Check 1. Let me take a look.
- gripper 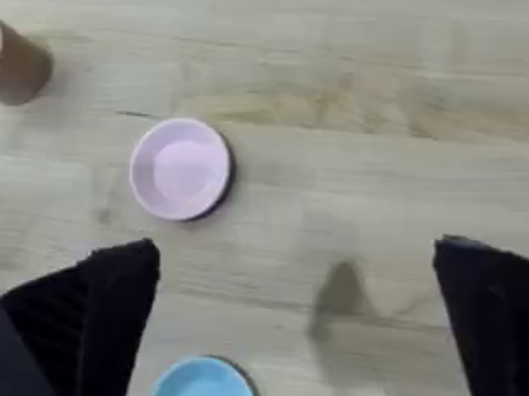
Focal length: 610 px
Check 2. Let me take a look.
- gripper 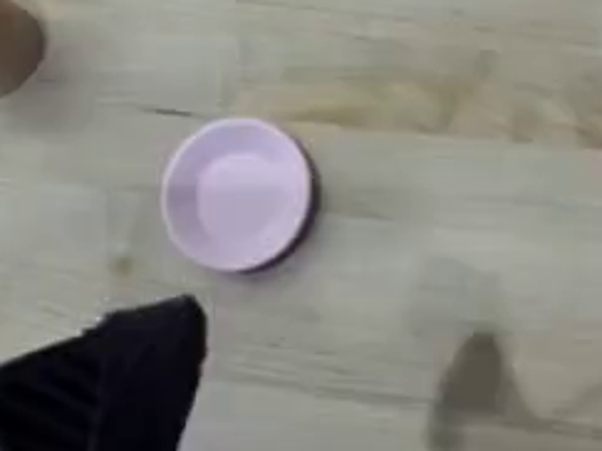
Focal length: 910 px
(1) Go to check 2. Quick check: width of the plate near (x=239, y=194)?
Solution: 82 millimetres
